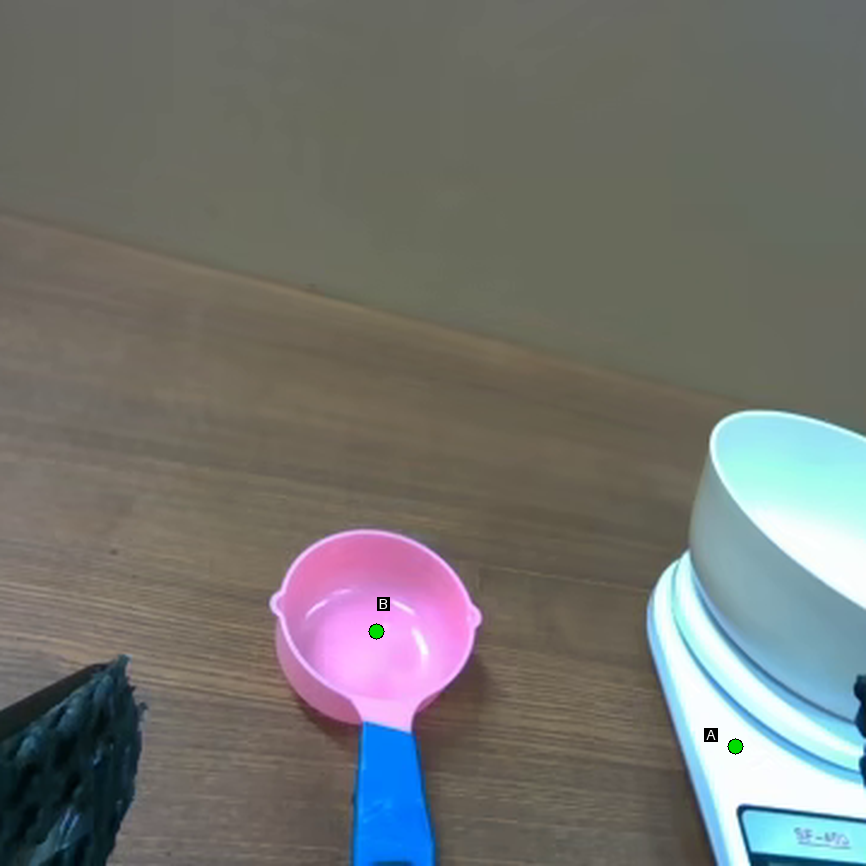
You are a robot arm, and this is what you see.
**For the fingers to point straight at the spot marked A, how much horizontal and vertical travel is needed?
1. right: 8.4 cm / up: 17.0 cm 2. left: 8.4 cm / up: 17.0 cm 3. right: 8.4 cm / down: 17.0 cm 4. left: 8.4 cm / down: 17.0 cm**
3

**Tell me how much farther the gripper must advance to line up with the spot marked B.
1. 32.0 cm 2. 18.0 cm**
2

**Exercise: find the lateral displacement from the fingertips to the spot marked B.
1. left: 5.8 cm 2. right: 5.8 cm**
1

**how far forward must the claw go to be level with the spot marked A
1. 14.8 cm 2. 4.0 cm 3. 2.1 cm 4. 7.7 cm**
1

